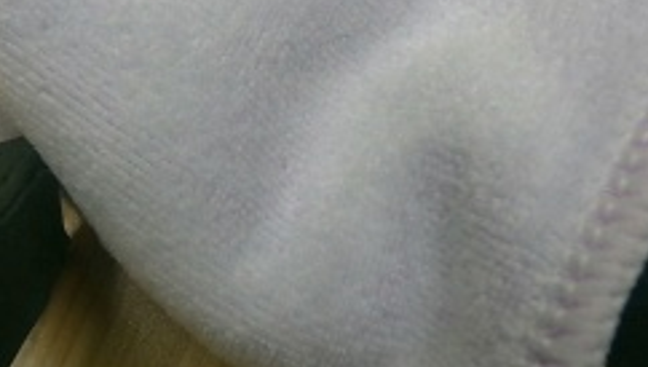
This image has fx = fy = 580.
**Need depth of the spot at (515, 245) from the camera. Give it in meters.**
0.07 m.

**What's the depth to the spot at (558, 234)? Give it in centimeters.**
7 cm.

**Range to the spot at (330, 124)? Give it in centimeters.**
8 cm.

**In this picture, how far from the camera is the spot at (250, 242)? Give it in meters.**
0.08 m.

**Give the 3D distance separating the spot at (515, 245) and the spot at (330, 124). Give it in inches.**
1 in.

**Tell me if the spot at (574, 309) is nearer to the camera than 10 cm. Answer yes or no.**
Yes.

